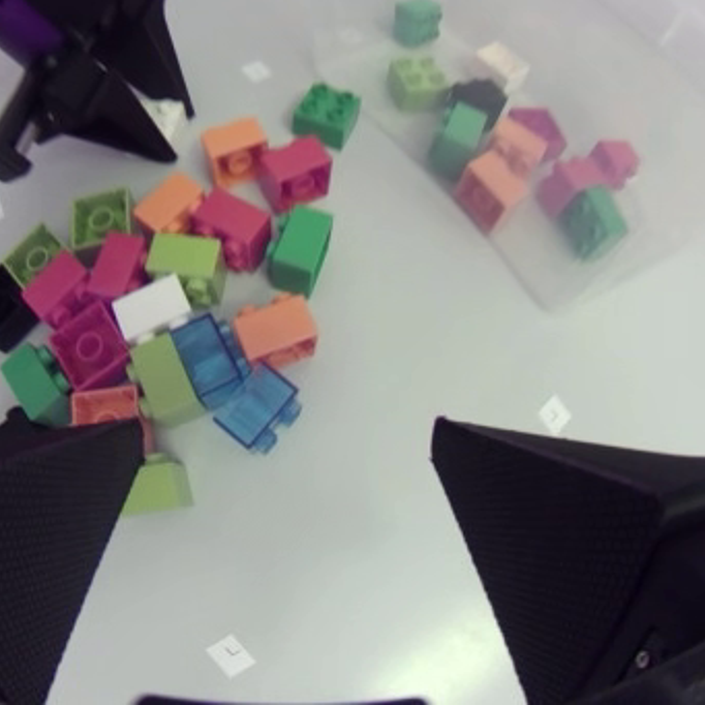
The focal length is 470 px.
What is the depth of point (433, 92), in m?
0.210
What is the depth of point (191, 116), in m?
0.271
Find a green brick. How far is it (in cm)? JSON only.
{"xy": [296, 253], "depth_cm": 20.6}
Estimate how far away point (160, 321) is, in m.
0.193
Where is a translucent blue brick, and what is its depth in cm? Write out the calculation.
Position in the image: (263, 406)
Endpoints: (238, 438), (285, 381)
Apparent size = sqrt((285 - 238)^2 + (438 - 381)^2) = 74 px
Physical size ≈ 3.0 cm
Distance = focal length * physical size / apparent size = 470 * 3.0 / 74 = 19.1 cm
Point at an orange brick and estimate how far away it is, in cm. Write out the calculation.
Position in the image: (278, 325)
Endpoints: (241, 346), (312, 318)
Apparent size = sqrt((312 - 241)^2 + (346 - 318)^2) = 76 px
Physical size ≈ 3.1 cm
Distance = focal length * physical size / apparent size = 470 * 3.1 / 76 = 19.2 cm
